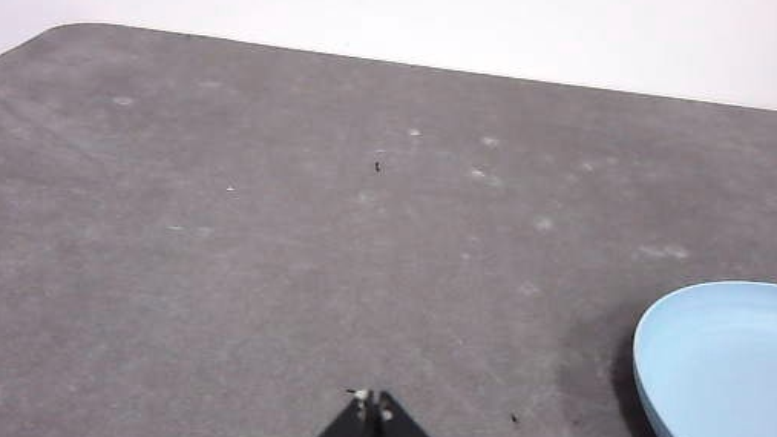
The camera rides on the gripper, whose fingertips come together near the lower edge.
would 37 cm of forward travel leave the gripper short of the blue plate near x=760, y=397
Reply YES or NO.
NO.
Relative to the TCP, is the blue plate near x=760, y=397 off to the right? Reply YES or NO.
YES.
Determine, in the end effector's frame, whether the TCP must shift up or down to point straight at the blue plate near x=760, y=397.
Down.
